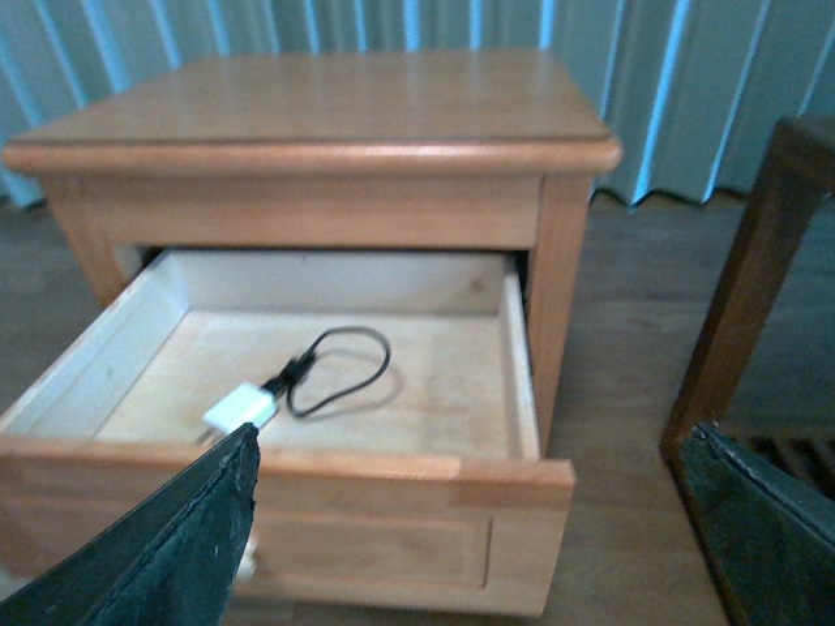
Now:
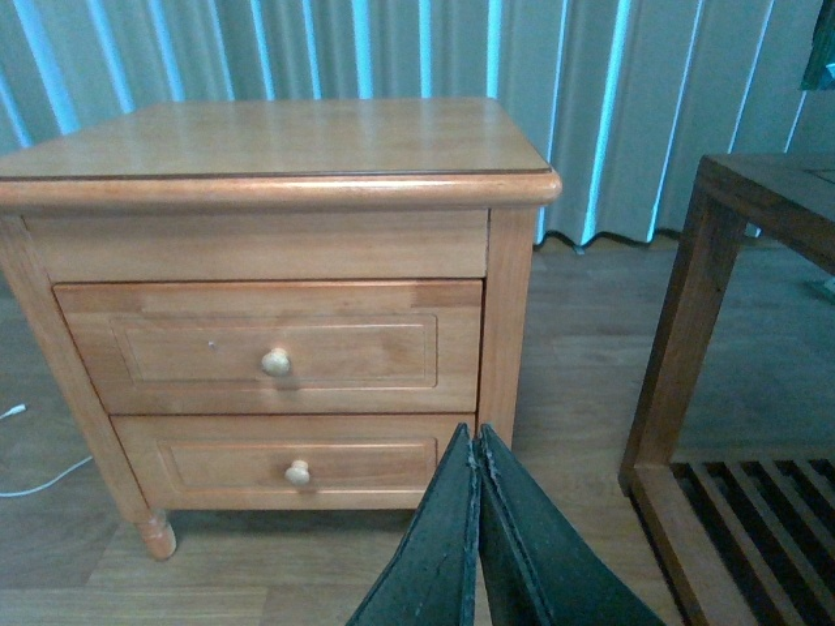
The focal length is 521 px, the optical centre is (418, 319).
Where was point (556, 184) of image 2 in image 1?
[615, 152]
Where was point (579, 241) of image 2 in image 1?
[631, 199]
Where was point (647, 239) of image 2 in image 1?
[704, 198]
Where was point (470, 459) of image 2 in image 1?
on the gripper
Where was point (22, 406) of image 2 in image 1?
hidden
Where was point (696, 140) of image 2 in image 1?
[769, 90]
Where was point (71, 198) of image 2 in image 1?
[124, 163]
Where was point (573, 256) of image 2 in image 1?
[623, 215]
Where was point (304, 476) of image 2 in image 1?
hidden
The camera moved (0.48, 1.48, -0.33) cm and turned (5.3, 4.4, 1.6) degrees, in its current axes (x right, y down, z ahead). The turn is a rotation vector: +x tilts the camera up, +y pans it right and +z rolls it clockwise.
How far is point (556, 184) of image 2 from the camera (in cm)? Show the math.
In image 1: (615, 152)
Lens distortion: small
With the camera's turn undone = (615, 152) rotated by (-5.3, -4.4, -1.6) degrees = (562, 203)
Parallax in y = 203 - 184 = 19 px
Pixels from centre = 203 - 319 = -116 px
Depth = (focal length × move down - pixels from centre × move ahead) / parallax = (521 × 1.48 - (-116) × (-0.33)) / 19 = (771.08 - 38.28) / 19 = 732.8 / 19 = 38.6 cm
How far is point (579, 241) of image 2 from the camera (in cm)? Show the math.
In image 1: (631, 199)
Lens distortion: small
With the camera's turn undone = (631, 199) rotated by (-5.3, -4.4, -1.6) degrees = (580, 246)
Parallax in y = 246 - 241 = 5 px, too small to triangulate
Depth ≈ 144.5 cm
